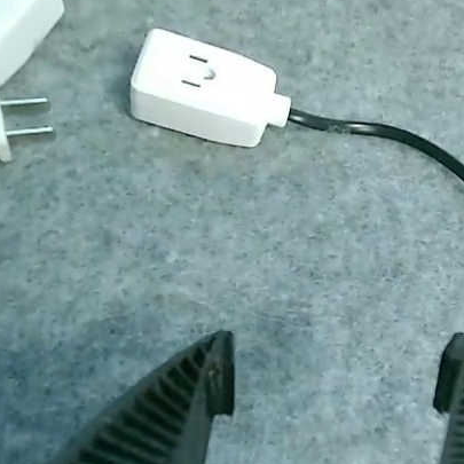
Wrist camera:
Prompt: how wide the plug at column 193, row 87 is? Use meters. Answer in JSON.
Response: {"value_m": 0.035}

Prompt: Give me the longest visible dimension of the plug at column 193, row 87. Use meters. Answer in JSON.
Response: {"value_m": 0.059}

